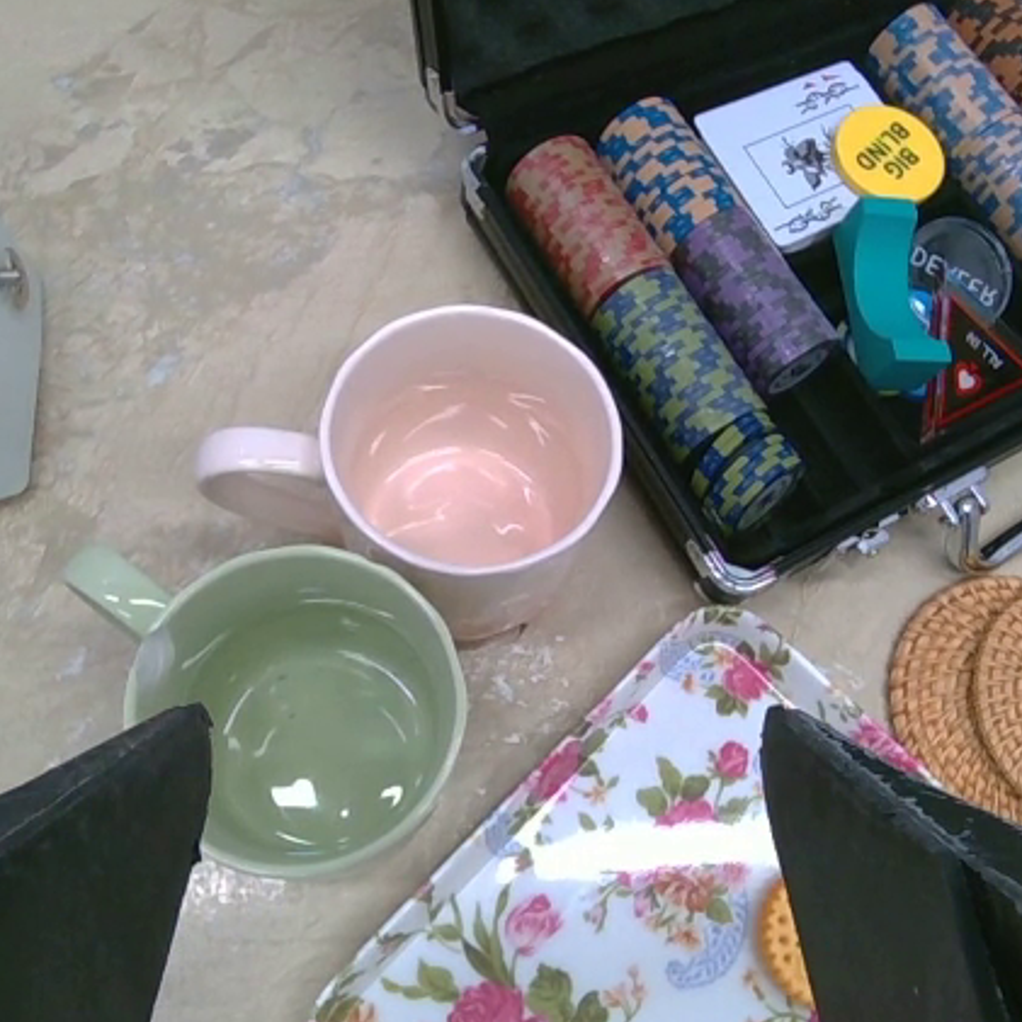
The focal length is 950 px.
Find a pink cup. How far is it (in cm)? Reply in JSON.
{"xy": [462, 464], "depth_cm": 35.7}
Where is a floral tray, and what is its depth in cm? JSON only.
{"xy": [571, 989], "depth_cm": 31.0}
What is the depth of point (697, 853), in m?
0.33
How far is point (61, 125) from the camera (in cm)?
39.8
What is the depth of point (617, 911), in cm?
31.9
